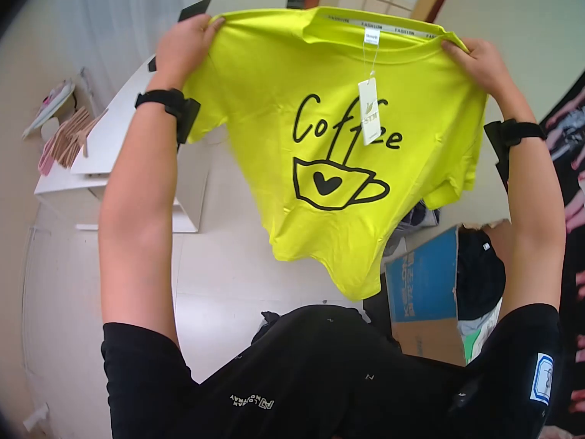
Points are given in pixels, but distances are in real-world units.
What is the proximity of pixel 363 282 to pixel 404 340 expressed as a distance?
0.520 metres

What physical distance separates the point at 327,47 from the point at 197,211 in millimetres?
1361

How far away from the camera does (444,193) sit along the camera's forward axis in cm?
40.4

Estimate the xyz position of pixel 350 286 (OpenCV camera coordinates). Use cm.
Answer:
(14.7, 17.1, 58.0)

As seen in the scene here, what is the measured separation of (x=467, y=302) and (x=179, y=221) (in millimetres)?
1399

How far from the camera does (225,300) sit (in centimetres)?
135.7

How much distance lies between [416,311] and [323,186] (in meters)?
0.604

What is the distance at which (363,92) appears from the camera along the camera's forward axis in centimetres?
29.8

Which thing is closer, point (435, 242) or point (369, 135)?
point (369, 135)

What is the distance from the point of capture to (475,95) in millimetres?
248

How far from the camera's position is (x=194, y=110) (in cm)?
30.8

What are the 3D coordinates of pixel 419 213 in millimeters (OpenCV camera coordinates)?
(751, -40, 1261)

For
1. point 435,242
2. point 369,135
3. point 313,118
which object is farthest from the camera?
point 435,242

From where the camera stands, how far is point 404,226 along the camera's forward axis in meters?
1.196

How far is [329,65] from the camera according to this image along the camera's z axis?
297 mm

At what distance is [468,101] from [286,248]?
0.563m

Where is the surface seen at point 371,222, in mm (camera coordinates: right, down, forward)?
(176, 5, 508)

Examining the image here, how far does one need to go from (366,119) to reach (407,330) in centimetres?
83.8

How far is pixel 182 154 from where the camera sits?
145.3 cm

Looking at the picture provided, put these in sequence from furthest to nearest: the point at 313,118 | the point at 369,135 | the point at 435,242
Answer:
the point at 435,242
the point at 313,118
the point at 369,135

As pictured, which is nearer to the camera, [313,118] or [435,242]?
[313,118]

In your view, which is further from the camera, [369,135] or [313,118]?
[313,118]

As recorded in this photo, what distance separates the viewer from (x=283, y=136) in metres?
0.445
